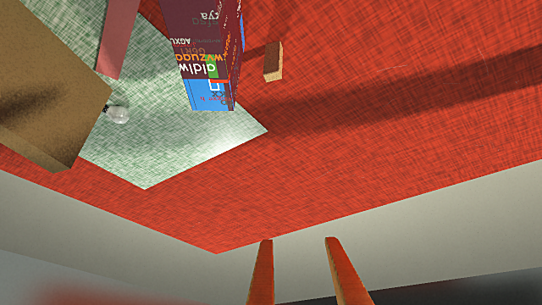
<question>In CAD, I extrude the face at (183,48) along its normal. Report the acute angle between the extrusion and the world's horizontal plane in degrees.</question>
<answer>90°</answer>
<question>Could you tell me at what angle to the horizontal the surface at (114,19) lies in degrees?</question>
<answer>0°</answer>
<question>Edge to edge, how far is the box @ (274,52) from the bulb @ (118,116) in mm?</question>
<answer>212 mm</answer>
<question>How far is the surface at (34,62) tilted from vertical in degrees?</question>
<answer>0°</answer>
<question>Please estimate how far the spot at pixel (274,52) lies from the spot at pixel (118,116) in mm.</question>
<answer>230 mm</answer>
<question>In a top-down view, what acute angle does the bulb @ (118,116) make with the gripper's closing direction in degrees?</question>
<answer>36°</answer>
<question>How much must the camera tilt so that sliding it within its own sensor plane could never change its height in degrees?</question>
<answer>52°</answer>
